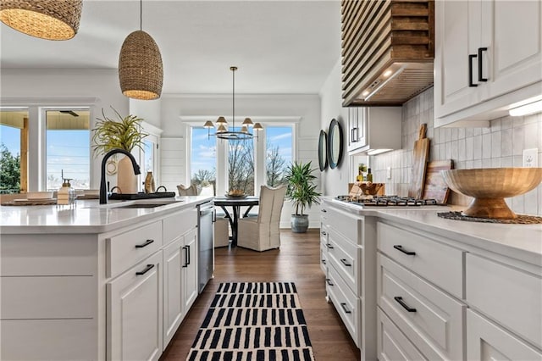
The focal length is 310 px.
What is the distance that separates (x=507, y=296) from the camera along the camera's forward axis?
75 cm

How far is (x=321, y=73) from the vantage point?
550 centimetres

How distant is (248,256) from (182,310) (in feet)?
7.43

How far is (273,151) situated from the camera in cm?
700

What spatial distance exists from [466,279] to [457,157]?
1282 mm

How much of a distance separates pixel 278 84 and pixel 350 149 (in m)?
3.13

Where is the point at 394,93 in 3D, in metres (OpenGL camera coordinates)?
(0.98, 0.69, -2.49)

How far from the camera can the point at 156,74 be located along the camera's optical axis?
236 centimetres

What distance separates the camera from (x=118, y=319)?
3.90 ft

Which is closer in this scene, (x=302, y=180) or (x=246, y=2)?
(x=246, y=2)

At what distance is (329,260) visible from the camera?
266 cm

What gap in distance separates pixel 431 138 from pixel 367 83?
2.07 feet

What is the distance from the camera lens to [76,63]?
17.2ft

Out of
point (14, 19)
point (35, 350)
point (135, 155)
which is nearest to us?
point (35, 350)

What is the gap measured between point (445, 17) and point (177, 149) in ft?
19.8

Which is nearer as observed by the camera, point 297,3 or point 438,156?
point 438,156

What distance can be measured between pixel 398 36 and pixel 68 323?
2015mm

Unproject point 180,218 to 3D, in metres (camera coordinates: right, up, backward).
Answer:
(-0.62, -0.26, -2.16)

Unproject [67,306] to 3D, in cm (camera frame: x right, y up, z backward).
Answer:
(-69, -43, -107)

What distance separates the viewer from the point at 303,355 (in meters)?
1.88

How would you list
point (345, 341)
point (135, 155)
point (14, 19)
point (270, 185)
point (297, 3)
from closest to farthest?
point (14, 19) < point (345, 341) < point (297, 3) < point (135, 155) < point (270, 185)

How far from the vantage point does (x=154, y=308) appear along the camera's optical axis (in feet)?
5.30

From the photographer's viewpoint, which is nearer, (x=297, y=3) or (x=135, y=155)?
(x=297, y=3)
